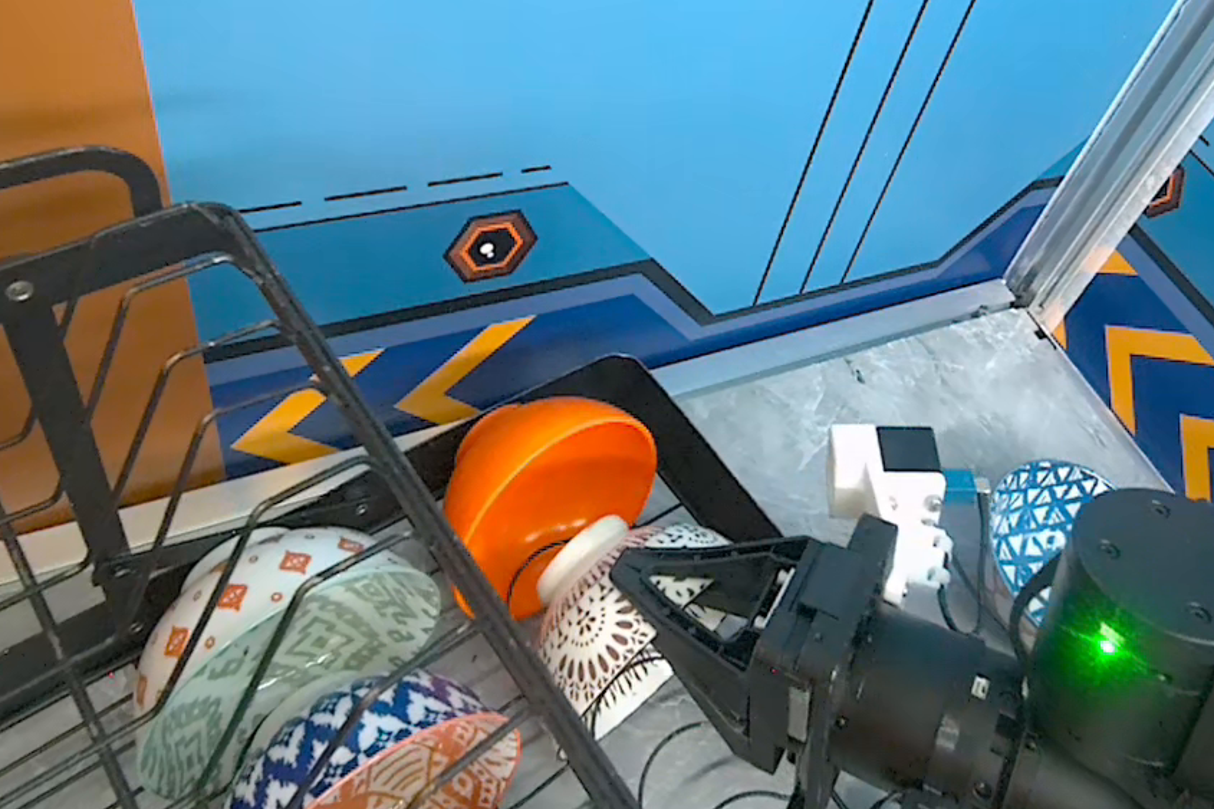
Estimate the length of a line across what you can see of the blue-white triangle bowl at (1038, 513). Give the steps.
True size: about 6.9 cm
Opposite edges: (993, 561), (1069, 463)
Size in the image = sqrt((1069 - 993)^2 + (561 - 463)^2) = 124 px
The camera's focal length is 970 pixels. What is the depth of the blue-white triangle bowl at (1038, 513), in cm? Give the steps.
Distance from the camera = focal length * true size / size in the image = 970 * 6.9 / 124 = 54.0 cm
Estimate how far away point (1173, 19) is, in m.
0.619
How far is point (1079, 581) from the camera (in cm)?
26.7
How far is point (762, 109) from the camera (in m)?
0.503
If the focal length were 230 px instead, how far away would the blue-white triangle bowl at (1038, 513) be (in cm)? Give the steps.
Distance from the camera = focal length * true size / size in the image = 230 * 6.9 / 124 = 12.8 cm
